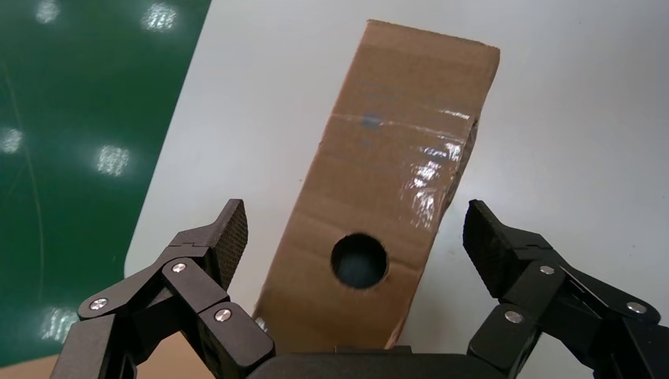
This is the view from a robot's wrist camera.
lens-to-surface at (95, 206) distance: 0.407 m
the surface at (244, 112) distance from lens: 0.398 m
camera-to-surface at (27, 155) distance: 0.429 m
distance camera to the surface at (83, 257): 0.398 m
